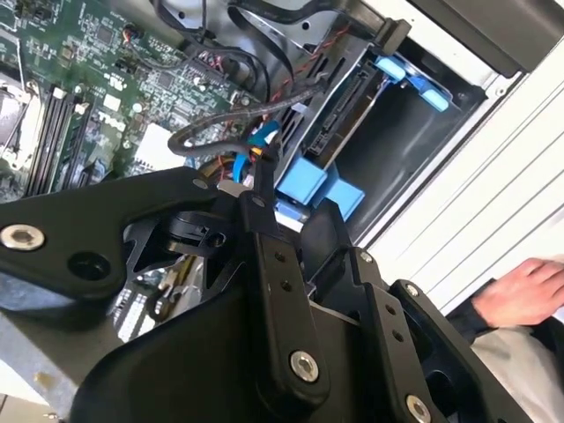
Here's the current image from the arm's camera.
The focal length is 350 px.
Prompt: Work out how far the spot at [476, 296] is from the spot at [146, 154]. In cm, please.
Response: 60.9 centimetres

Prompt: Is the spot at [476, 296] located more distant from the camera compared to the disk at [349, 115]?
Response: yes

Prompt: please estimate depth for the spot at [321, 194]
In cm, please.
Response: 23.4 centimetres

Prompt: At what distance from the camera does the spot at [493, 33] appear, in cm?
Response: 16.4 centimetres

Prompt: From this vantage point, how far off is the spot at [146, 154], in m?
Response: 0.348 metres

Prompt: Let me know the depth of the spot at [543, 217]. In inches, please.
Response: 16.5 inches

